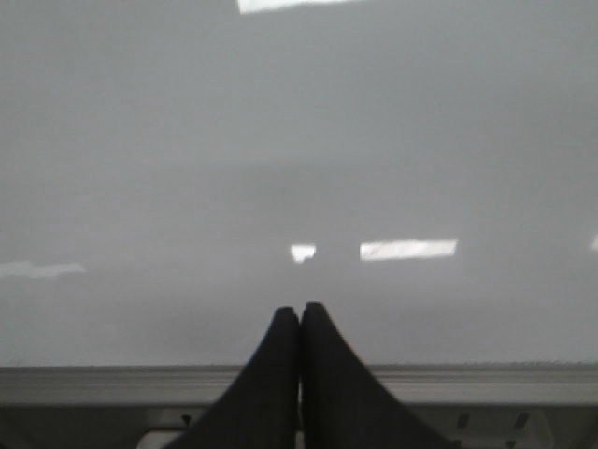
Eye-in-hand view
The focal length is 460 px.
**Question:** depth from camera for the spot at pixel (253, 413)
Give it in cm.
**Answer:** 6.9 cm

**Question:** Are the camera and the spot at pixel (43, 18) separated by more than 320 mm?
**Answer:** No

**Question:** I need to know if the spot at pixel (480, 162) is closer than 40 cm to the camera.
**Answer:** Yes

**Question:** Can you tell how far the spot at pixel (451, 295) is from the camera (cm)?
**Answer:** 22.6 cm

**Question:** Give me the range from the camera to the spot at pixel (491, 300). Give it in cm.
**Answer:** 22.4 cm

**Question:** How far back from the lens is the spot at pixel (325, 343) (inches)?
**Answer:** 3.6 in

